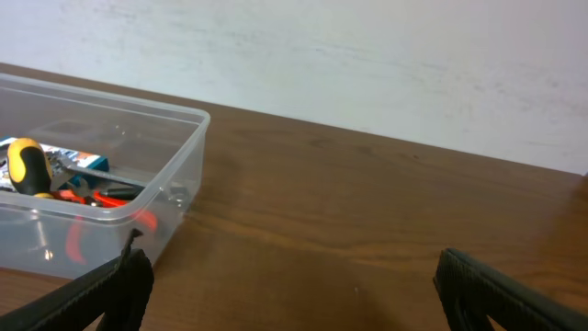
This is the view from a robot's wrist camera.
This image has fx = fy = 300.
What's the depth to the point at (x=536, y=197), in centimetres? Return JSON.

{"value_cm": 48.6}

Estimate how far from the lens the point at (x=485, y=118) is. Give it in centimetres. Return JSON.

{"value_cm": 54.5}

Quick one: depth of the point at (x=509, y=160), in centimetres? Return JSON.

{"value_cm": 58.5}

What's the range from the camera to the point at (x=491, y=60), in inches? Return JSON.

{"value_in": 19.5}

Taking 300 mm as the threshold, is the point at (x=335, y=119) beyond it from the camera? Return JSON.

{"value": true}

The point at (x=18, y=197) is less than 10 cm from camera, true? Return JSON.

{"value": false}

